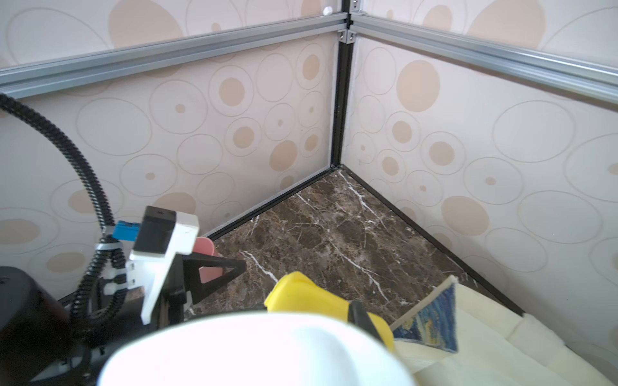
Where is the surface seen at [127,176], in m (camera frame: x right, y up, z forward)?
(-0.375, 0.029, 0.448)

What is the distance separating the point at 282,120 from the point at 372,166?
1.066 feet

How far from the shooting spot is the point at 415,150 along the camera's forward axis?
0.57 metres

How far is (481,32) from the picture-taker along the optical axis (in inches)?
14.36

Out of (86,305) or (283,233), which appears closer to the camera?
(86,305)

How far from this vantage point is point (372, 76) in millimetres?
576

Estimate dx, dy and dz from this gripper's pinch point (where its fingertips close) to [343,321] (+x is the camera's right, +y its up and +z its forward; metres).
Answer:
(0.016, -0.004, 0.003)

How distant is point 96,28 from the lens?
0.31 meters

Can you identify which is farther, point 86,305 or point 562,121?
point 562,121

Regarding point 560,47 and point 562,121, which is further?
point 562,121

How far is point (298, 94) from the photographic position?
598 mm

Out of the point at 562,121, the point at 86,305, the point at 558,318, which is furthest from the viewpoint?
the point at 558,318

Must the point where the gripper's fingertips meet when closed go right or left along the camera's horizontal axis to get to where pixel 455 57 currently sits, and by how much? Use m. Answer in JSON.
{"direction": "right", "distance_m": 0.267}

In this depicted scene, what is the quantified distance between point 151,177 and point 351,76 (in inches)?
22.63

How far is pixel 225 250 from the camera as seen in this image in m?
0.59

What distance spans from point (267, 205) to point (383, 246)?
0.39m

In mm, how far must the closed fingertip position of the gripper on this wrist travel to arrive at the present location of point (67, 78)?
446

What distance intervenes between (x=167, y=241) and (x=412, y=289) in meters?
0.53

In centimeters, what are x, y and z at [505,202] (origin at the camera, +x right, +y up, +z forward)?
(41.4, -2.2, 45.2)

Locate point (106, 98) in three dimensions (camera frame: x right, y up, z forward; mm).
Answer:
(-339, 146, 363)

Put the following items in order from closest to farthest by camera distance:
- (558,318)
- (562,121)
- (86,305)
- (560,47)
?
(86,305), (560,47), (562,121), (558,318)

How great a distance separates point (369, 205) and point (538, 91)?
0.43 metres

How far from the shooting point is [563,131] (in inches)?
13.44

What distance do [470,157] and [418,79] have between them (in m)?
0.20

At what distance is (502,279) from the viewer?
1.712 ft

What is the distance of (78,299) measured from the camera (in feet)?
0.57

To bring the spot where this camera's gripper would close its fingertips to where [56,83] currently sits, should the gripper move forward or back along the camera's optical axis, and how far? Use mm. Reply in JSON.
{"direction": "forward", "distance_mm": 203}
